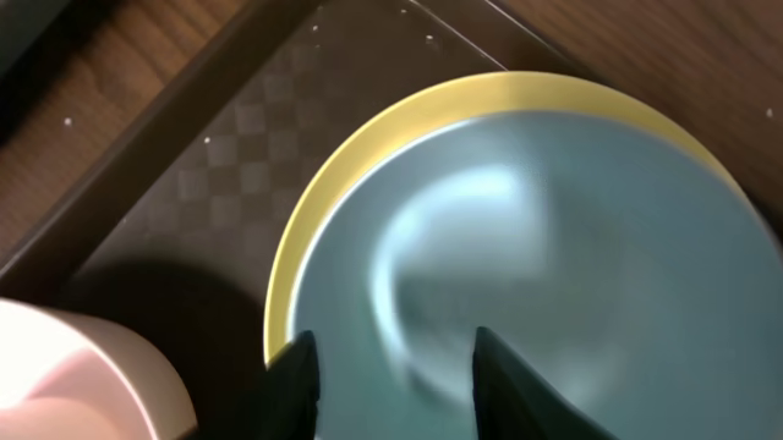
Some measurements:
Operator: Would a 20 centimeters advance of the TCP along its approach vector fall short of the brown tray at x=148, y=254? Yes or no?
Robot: No
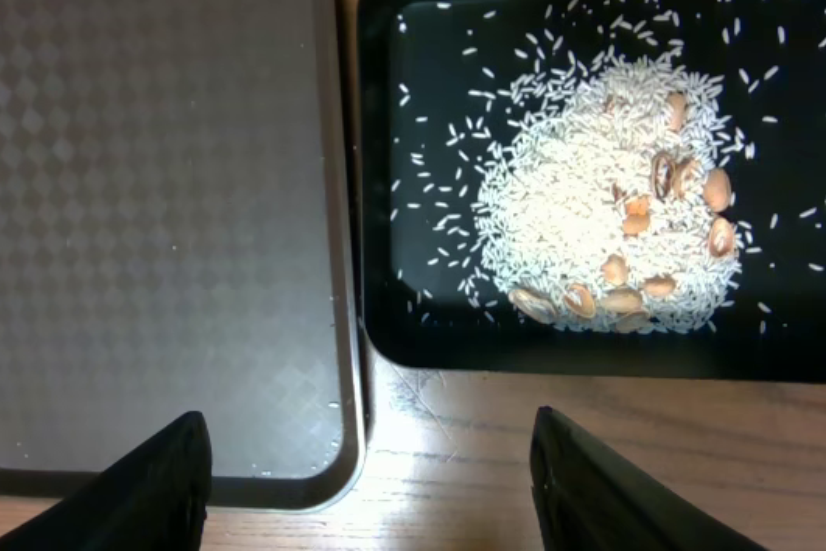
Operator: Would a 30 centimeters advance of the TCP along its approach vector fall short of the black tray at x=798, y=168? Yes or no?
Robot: No
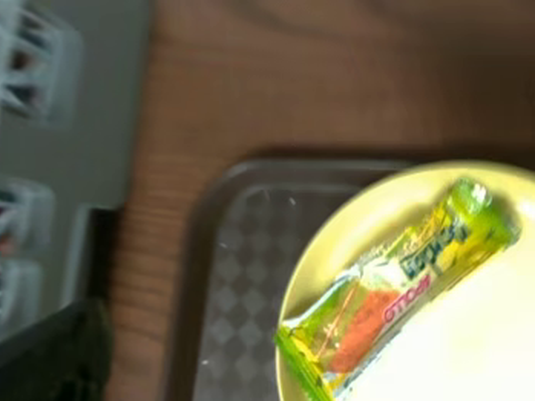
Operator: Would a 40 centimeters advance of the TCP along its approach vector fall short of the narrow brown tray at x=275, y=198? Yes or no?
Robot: No
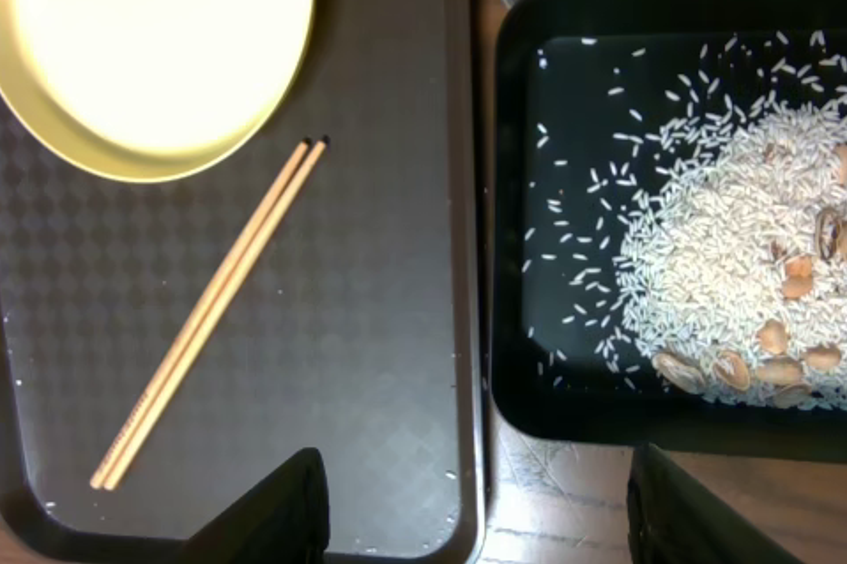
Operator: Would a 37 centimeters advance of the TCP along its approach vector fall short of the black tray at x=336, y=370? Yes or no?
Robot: No
